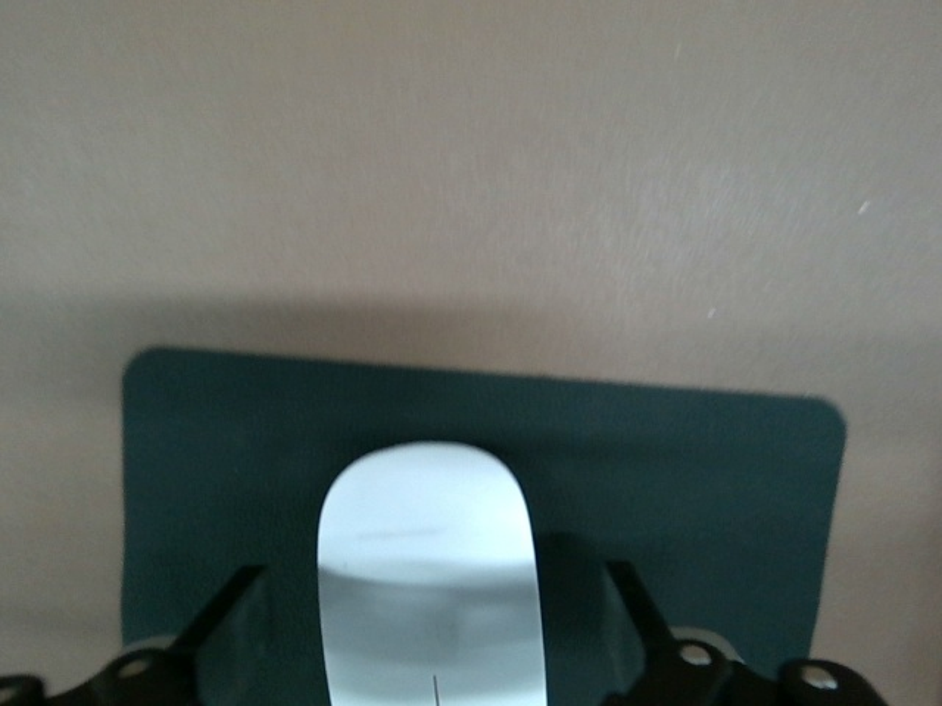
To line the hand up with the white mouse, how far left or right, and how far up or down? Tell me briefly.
The move is 2mm left and 11mm up.
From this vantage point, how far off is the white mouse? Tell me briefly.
Its depth is about 151mm.
